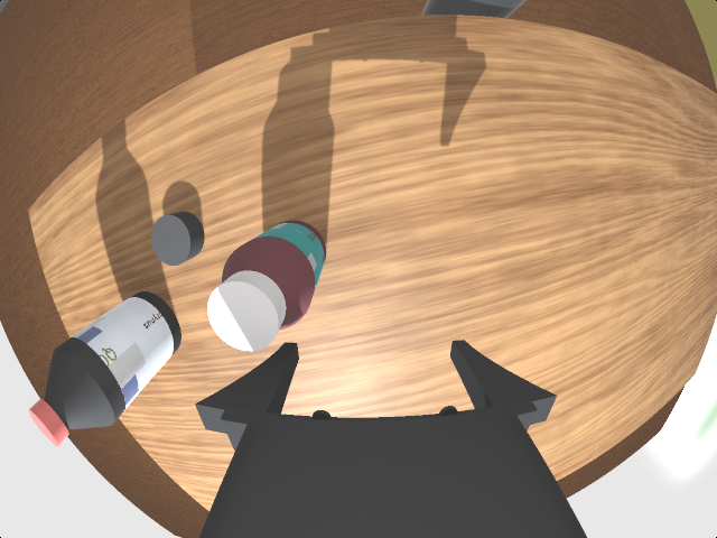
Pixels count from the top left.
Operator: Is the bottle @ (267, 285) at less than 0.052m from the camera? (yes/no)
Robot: No
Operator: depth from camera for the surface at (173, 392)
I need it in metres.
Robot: 0.243m
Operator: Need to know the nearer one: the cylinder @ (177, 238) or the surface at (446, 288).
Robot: The cylinder @ (177, 238)
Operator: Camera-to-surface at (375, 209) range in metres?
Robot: 0.192m
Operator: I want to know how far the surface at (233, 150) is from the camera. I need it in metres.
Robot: 0.176m
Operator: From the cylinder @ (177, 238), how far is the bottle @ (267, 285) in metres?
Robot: 0.123m
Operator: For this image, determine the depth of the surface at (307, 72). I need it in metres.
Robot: 0.161m
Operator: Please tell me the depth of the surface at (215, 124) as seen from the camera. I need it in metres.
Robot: 0.169m
